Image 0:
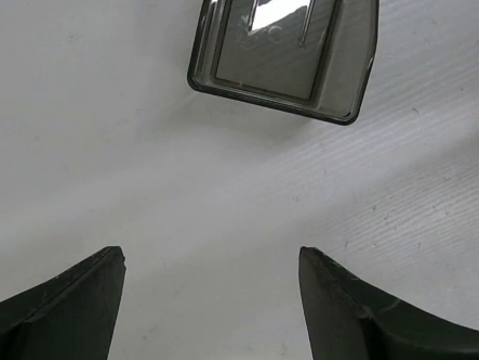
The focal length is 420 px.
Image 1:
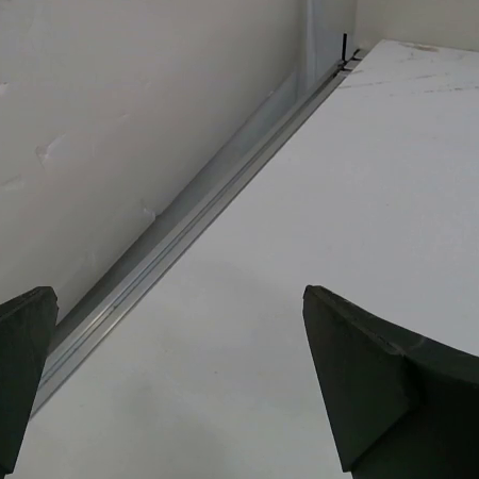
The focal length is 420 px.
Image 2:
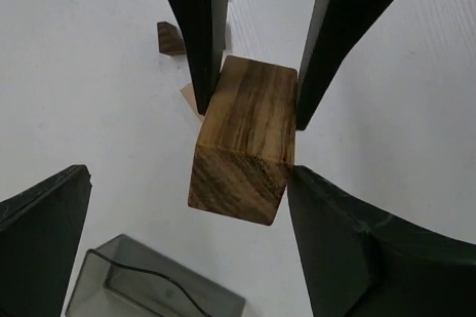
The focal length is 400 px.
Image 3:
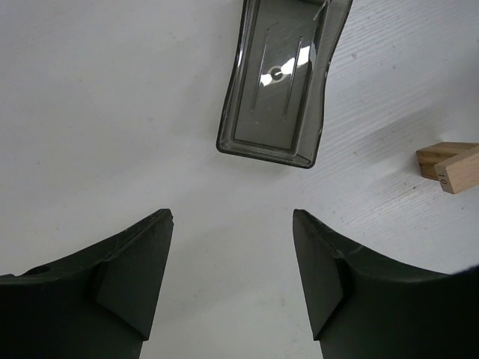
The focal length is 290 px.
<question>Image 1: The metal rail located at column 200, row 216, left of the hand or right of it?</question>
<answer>Right</answer>
